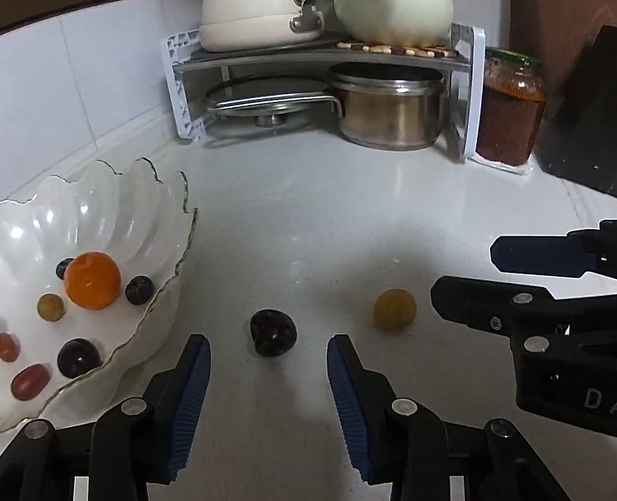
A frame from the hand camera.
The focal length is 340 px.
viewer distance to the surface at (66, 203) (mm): 272
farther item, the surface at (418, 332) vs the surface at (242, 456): surface at (418, 332)
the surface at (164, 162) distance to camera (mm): 430
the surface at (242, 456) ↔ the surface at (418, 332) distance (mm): 129
